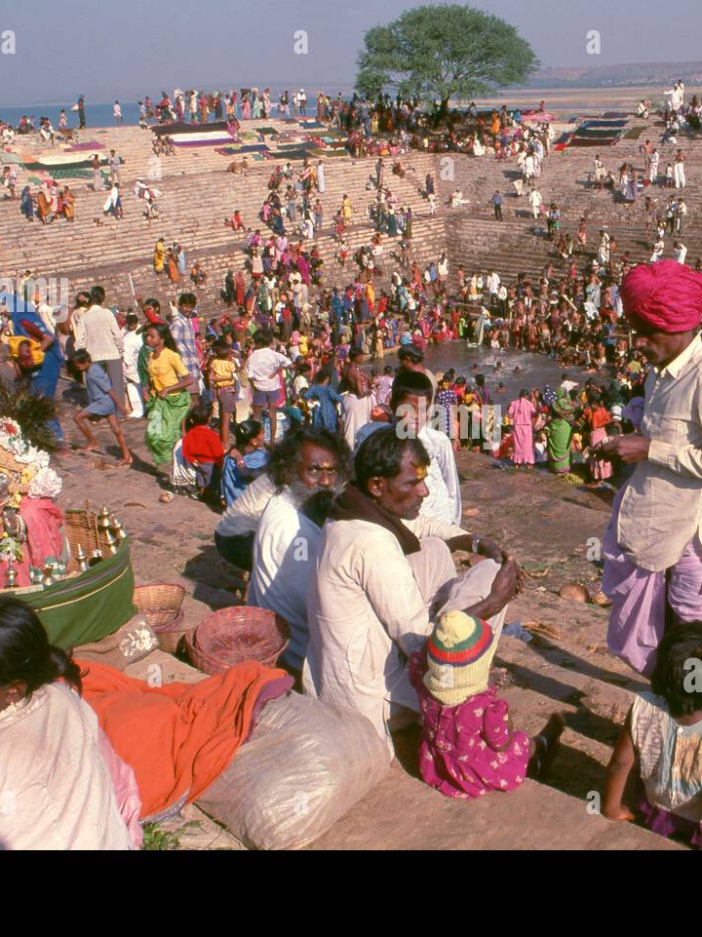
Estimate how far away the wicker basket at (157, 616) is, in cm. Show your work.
Endpoints: (163, 582), (163, 651)
Physical size ≈ 35.4 cm
Apparent size = 651 - 582 = 69 px
Focal length ≈ 940 px
Depth = focal length × physical size / apparent size = 940 × 35.4 / 69 = 482.3 cm
